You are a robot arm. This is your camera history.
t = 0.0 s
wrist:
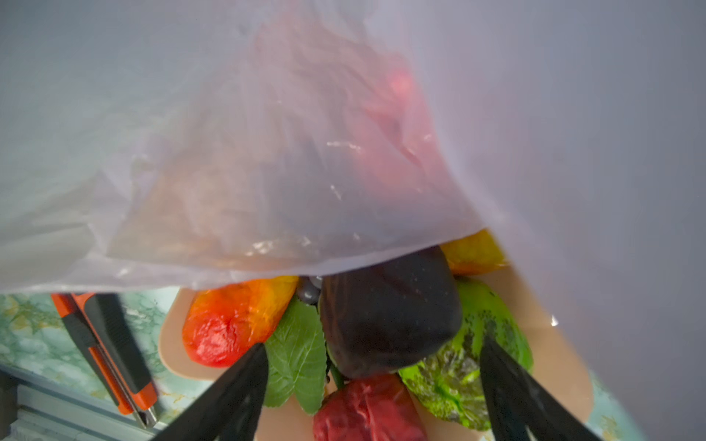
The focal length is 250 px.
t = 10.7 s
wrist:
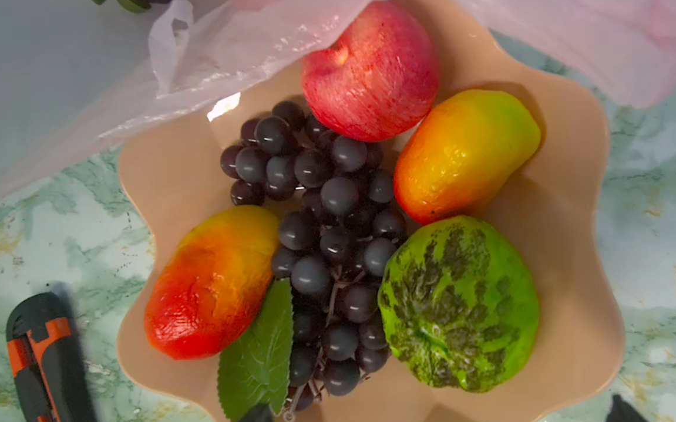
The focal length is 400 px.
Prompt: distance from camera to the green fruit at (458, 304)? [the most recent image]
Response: 14.6 cm

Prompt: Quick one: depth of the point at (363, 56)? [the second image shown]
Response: 15.8 cm

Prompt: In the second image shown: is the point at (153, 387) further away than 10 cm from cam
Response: Yes

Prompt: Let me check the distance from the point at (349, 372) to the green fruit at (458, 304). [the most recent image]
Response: 8.2 cm

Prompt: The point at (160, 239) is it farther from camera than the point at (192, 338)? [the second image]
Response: Yes

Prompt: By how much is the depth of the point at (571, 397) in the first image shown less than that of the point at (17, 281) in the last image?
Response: 23.1 cm

